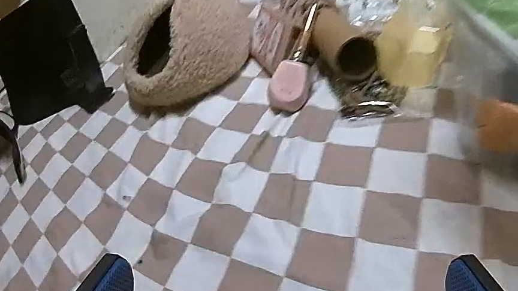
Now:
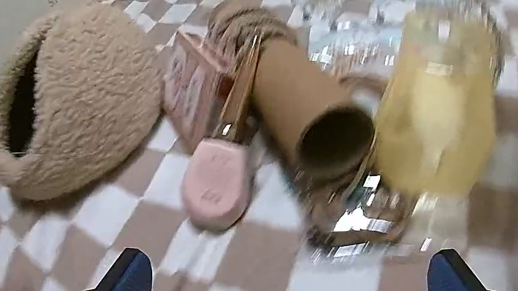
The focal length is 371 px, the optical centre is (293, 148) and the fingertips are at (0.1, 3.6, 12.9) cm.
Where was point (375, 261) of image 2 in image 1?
[378, 121]
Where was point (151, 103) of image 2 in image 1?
[245, 48]
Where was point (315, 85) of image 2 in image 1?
[348, 29]
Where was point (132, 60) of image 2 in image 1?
[233, 20]
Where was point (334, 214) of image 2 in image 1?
[357, 99]
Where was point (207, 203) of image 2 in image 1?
[283, 93]
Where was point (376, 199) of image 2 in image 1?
[380, 91]
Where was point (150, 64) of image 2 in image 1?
[243, 24]
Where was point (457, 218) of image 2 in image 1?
[428, 103]
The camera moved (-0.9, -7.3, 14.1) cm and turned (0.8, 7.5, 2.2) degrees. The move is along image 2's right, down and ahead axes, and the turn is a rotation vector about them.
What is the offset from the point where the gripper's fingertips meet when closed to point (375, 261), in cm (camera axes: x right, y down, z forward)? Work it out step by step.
In image 1: (378, 121)
Lens distortion: small
With the camera's turn undone = (378, 121) rotated by (-0.8, -7.5, -2.2) degrees = (327, 124)
Disparity in y = 124 − 261 = -137 px
Pixels from centre = 124 − 148 = -24 px
Depth = (focal length × move down − pixels from centre × move ahead) / disparity = (371 × (-7.3) − (-24) × 14.1) / (-137) = (-2708.3 − (-338.4)) / (-137) = -2369.9 / (-137) = 17.3 cm
Right of the camera ≈ 4.0 cm
Down from the camera ≈ 5.6 cm
From the fingertips = (right, down, depth) − fingertips = (4.0, 5.6, 17.3) − (0.1, 3.6, 12.9) = (3.9, 2.0, 4.4) cm
Would closing now pinch that exact spot? no
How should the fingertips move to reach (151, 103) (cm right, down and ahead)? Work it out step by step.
In image 1: (245, 48)
Lens distortion: too large to triangulate
Estimated depth ≈ 24.4 cm
Right of the camera ≈ -9.9 cm
Down from the camera ≈ -3.1 cm
From the fingertips = (right, down, depth) − fingertips = (-9.9, -3.1, 24.4) − (0.1, 3.6, 12.9) = (-10.0, -6.7, 11.5) cm
Would closing now pinch that exact spot? no
